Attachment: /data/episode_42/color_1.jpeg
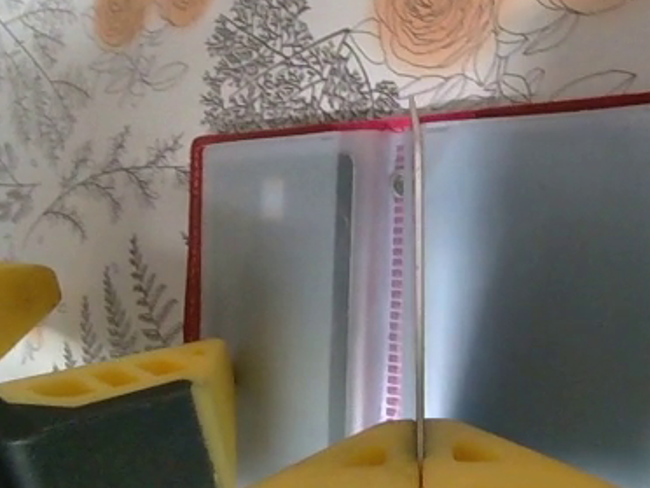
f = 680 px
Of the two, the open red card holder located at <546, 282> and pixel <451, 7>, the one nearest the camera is the open red card holder located at <546, 282>.
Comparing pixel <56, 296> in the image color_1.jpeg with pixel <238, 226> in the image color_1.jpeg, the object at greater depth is pixel <56, 296> in the image color_1.jpeg.
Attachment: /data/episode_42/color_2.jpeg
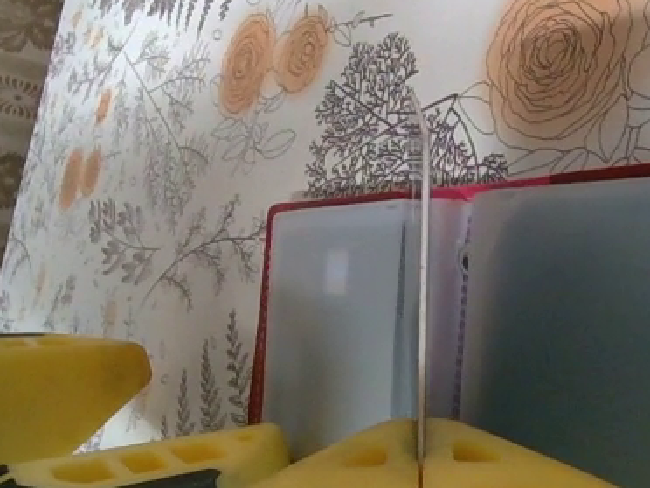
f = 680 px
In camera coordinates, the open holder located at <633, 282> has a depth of 4.0 in.
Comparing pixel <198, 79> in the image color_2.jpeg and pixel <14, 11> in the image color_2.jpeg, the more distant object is pixel <14, 11> in the image color_2.jpeg.
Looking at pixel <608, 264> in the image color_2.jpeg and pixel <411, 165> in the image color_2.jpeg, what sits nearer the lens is pixel <608, 264> in the image color_2.jpeg.
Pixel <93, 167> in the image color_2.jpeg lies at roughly 15.7 in from the camera.
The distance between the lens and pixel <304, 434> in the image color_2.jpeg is 6.7 in.
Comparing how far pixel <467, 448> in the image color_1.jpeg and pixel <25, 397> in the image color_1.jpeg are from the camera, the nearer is pixel <467, 448> in the image color_1.jpeg.
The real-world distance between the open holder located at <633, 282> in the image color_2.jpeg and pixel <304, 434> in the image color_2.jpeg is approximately 3.8 in.
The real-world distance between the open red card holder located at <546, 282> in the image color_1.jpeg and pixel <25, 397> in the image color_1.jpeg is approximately 4.1 in.
